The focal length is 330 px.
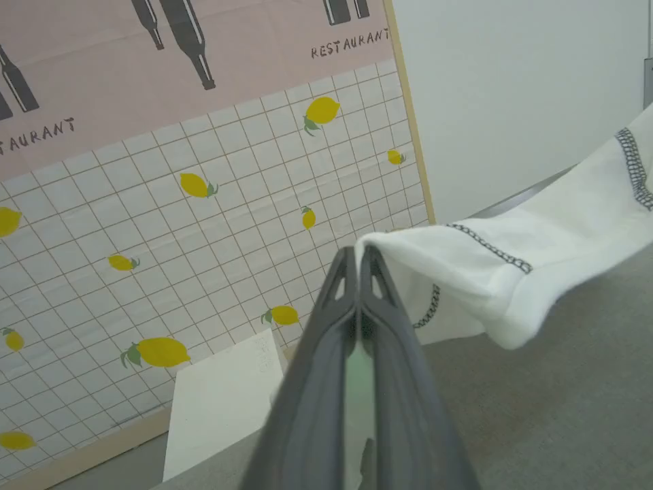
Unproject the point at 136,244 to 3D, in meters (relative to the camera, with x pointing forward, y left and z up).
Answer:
(0.647, 0.358, 0.001)

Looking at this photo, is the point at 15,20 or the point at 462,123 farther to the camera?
the point at 462,123

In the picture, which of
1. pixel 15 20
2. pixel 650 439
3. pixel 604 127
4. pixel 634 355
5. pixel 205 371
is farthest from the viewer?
pixel 604 127

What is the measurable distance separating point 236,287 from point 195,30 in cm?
48.9

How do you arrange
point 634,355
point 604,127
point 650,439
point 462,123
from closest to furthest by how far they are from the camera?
1. point 650,439
2. point 634,355
3. point 462,123
4. point 604,127

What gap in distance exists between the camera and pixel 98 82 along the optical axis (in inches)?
21.41

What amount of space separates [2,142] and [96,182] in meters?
0.141

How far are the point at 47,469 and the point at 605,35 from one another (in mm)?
1974

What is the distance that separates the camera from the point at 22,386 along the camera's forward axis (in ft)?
2.202

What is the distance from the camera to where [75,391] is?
0.709 m

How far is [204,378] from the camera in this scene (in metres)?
0.726

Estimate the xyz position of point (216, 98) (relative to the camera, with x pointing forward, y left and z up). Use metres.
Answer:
(0.605, 0.199, 0.265)

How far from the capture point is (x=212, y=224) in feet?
2.229

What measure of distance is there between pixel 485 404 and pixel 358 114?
0.602m

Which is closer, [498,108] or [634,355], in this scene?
[634,355]

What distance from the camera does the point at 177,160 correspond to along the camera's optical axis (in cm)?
62.0

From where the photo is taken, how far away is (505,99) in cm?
96.5

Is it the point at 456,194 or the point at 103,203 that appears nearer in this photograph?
the point at 103,203

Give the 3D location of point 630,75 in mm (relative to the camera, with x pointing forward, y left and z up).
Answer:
(1104, -1111, 622)

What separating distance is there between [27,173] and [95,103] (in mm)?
160

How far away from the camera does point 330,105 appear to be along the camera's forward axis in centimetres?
67.1

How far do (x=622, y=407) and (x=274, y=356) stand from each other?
1.981 feet

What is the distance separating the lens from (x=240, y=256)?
28.35 inches
